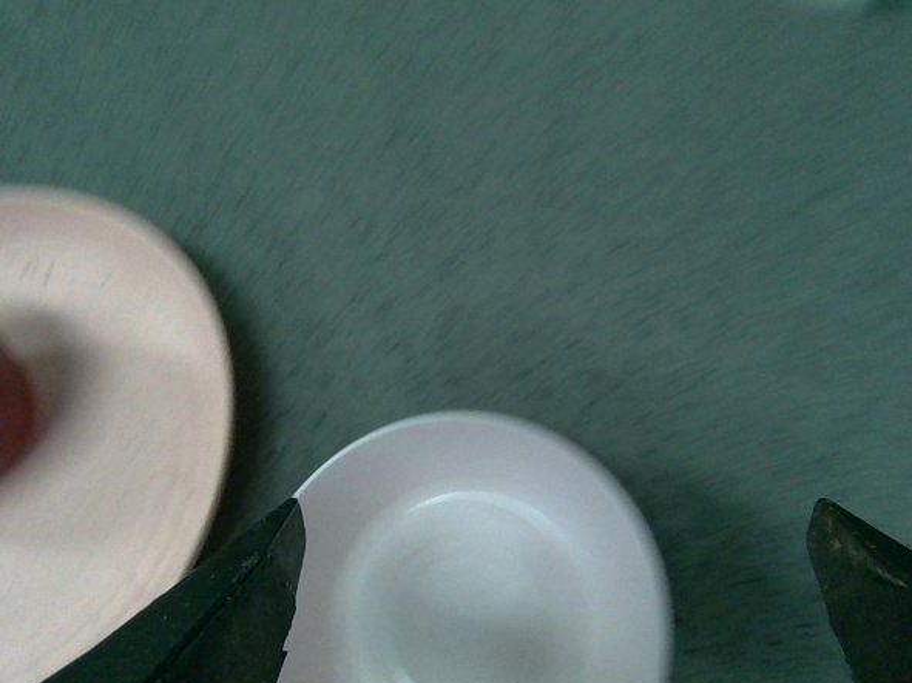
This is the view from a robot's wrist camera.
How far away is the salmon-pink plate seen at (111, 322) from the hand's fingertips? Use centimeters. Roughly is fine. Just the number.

23

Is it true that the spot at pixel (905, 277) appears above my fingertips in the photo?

yes

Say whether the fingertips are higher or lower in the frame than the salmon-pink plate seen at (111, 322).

lower

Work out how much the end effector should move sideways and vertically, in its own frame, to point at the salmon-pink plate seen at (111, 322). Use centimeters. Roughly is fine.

16 left, 4 down

